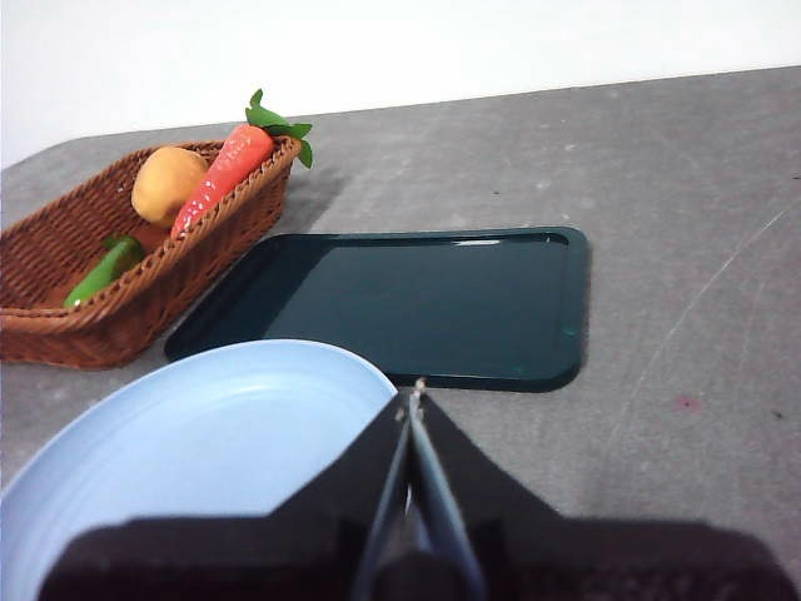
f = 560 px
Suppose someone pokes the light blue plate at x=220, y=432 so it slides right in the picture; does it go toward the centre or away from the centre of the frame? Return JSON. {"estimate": "toward the centre"}
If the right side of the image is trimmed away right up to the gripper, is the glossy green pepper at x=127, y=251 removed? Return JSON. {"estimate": "no"}
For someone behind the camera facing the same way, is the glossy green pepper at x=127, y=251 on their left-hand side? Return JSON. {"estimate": "yes"}
